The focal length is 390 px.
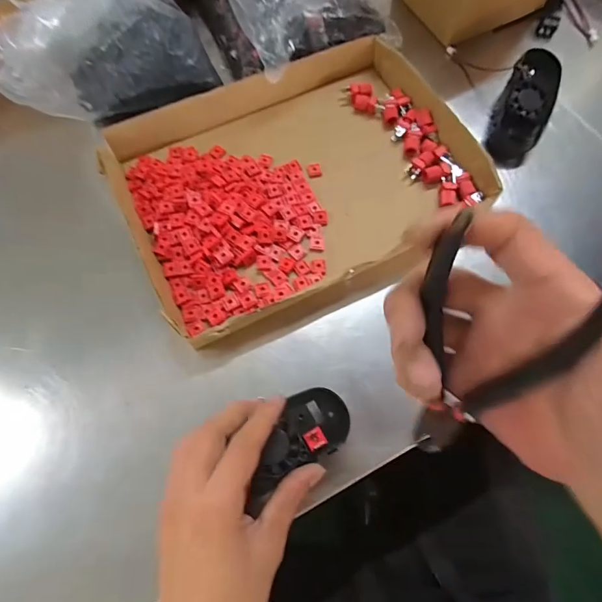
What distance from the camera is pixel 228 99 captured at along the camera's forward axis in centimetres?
39.3

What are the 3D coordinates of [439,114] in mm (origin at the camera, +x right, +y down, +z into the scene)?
(138, -186, 387)

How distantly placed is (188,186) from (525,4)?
44.6cm

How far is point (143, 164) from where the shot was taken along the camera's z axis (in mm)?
392

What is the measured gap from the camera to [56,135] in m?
0.57

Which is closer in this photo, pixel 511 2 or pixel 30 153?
pixel 511 2

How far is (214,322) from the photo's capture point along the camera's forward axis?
327 mm

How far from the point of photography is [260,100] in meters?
0.40

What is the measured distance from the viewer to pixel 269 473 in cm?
26.4

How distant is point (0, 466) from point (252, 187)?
0.54m

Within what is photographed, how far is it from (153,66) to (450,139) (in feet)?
1.01

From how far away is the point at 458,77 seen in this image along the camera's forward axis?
18.77 inches

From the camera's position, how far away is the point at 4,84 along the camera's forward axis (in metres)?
0.31

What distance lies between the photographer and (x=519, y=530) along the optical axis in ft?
1.38

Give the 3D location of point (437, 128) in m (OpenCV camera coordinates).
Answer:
(0.137, -0.174, 0.390)

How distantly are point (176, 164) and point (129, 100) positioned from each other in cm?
8.8

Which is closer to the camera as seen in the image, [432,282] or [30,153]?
[432,282]

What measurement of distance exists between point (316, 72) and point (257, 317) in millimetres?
275

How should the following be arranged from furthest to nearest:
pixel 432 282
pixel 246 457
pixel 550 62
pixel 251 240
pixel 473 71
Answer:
1. pixel 473 71
2. pixel 550 62
3. pixel 251 240
4. pixel 246 457
5. pixel 432 282

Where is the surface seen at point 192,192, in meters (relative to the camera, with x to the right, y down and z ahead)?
(-0.103, -0.103, 0.369)

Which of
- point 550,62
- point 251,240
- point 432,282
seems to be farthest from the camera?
point 550,62

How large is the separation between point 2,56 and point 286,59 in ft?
0.79

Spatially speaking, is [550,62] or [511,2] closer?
[550,62]
